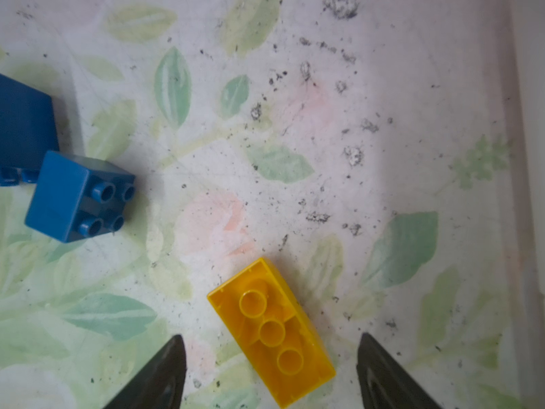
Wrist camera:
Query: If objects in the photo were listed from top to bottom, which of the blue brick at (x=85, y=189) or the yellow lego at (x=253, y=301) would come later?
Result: the yellow lego
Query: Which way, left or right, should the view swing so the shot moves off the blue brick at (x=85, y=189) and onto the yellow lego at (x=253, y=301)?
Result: right
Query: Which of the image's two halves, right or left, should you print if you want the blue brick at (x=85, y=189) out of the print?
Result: right
